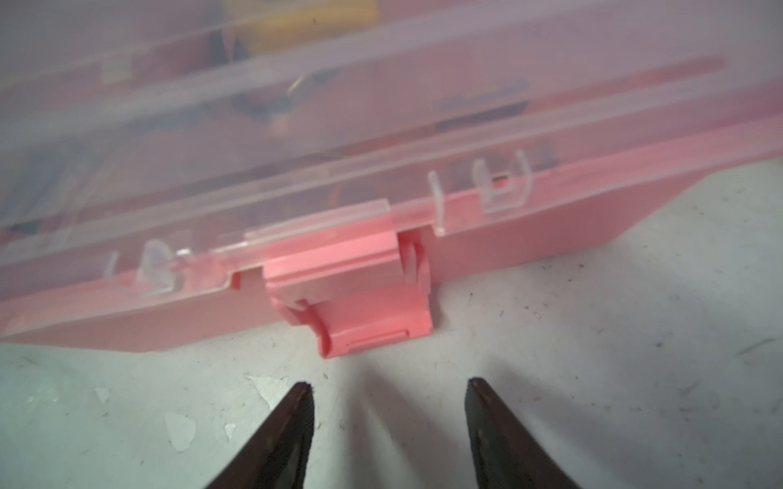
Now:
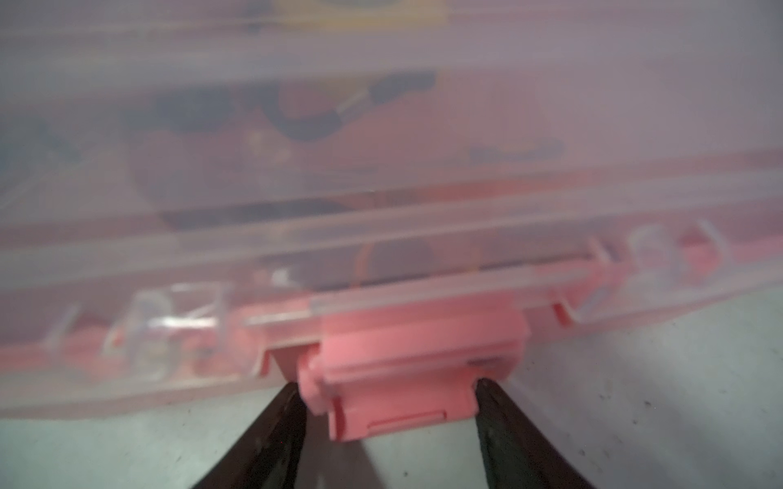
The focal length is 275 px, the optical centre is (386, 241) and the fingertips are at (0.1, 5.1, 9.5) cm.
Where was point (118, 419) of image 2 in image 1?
[177, 352]
